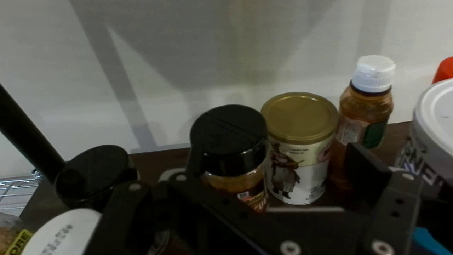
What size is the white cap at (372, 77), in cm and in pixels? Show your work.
Physical size ≈ 3.1 cm
Edge pixels: (369, 92), (378, 55)
Size in pixels = √((378 - 369)² + (92 - 55)²) = 38 px
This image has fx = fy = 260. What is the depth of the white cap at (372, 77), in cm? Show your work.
Depth = focal length × physical size / size in pixels = 260 × 3.1 / 38 = 21.2 cm
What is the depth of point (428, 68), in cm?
42.3
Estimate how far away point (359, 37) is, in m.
0.389
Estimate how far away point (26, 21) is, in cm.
36.4
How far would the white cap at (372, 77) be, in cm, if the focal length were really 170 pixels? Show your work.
Depth = focal length × physical size / size in pixels = 170 × 3.1 / 38 = 13.9 cm
